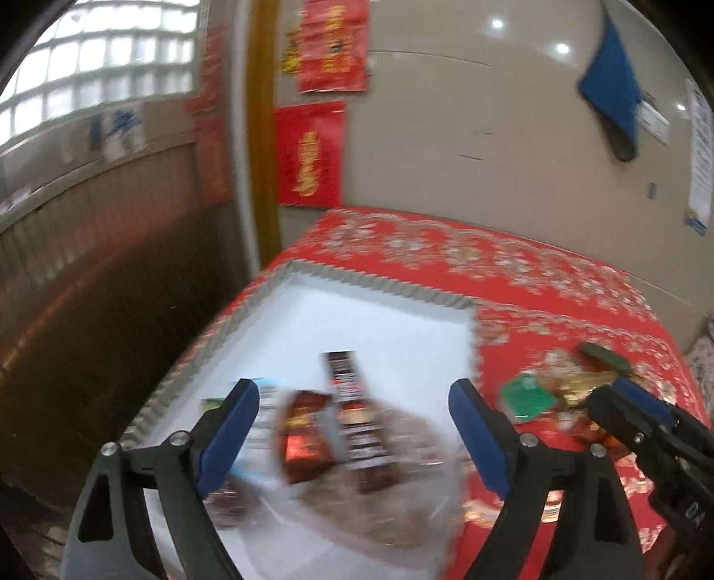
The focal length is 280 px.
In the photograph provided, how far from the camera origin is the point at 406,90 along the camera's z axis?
43.6cm

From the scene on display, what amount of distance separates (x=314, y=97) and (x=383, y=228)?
35.4 centimetres

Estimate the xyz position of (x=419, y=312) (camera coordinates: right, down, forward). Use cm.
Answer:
(7.4, 0.6, 29.6)

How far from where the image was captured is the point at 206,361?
214mm

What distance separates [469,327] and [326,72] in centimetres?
58.8

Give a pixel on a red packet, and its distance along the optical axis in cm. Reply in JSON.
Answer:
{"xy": [306, 439], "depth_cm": 16.0}

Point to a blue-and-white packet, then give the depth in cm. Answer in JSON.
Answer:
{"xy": [267, 394], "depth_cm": 21.5}

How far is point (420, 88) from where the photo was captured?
42.6 cm

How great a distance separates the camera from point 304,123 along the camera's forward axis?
522 millimetres

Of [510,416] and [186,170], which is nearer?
[510,416]

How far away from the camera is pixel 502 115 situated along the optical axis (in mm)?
409

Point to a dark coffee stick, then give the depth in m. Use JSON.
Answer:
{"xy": [352, 401], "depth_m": 0.181}

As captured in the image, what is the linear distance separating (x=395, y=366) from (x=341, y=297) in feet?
0.36

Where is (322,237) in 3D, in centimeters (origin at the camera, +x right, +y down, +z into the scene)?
(-5.2, -12.2, 46.5)

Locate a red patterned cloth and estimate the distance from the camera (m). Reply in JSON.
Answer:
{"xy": [513, 267], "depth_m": 0.417}

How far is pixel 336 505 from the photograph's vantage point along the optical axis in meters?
0.13

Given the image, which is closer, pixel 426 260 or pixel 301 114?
pixel 426 260

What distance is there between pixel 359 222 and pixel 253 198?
269 millimetres

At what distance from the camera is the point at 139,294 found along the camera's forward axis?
35.7 centimetres

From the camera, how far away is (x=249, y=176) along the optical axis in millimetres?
543

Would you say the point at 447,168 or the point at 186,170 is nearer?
the point at 186,170
